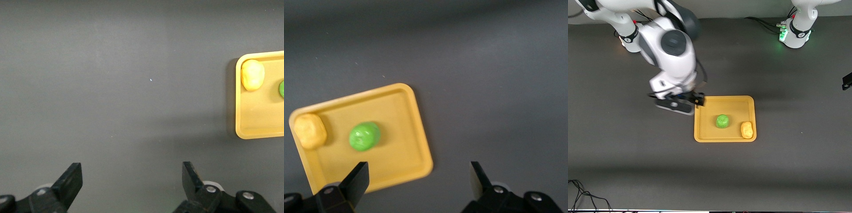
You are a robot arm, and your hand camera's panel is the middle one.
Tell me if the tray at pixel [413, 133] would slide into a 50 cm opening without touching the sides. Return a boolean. true
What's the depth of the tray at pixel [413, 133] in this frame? roughly 49.4 cm
